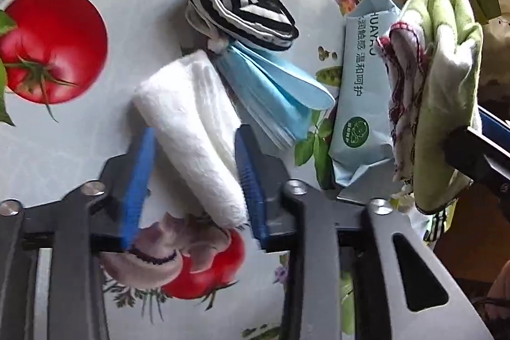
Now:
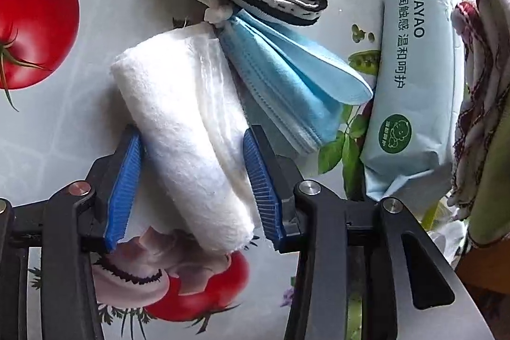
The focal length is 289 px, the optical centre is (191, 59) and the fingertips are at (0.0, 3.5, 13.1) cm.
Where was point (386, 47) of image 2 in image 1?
[347, 63]
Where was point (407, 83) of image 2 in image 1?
[364, 91]
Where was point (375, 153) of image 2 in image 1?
[340, 148]
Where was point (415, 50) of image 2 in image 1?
[371, 65]
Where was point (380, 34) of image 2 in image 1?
[342, 53]
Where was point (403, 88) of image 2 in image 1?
[361, 96]
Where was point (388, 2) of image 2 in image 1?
[349, 26]
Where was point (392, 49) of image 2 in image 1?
[352, 65]
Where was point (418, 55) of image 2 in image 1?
[373, 69]
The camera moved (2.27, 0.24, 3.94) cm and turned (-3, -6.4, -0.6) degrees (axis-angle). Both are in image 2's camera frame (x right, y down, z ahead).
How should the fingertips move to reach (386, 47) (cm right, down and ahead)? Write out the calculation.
In image 1: (347, 63)
Lens distortion: too large to triangulate
Depth ~ 16.6 cm
Right of the camera ~ 13.4 cm
Down from the camera ~ -0.9 cm
Offset = (right, down, depth) - fingertips = (13.4, -0.9, 16.6) - (0.0, 3.5, 13.1) = (13.4, -4.4, 3.5) cm
If I closed now, would that point be between the fingertips? no
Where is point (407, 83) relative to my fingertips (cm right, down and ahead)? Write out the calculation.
In image 1: (364, 91)
Lens distortion: too large to triangulate
Depth ~ 14.2 cm
Right of the camera ~ 13.4 cm
Down from the camera ~ 1.5 cm
Offset = (right, down, depth) - fingertips = (13.4, 1.5, 14.2) - (0.0, 3.5, 13.1) = (13.4, -2.0, 1.1) cm
If I closed now, would that point be between the fingertips? no
